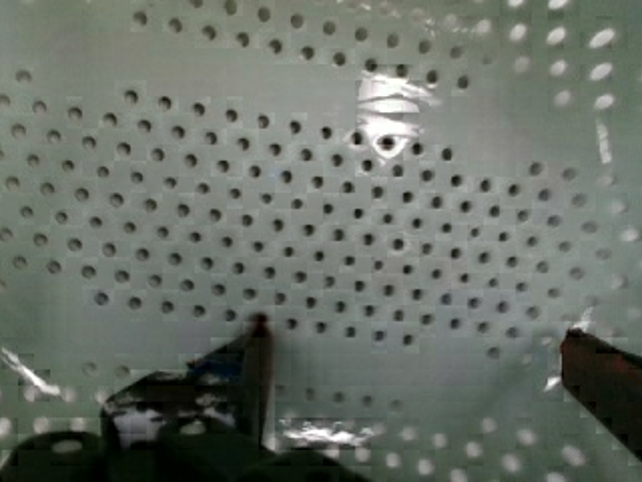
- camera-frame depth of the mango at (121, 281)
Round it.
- not visible
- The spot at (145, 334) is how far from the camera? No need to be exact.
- 171 millimeters
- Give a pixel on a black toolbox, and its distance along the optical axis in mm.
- not found
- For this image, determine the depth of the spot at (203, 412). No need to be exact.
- 107 millimeters
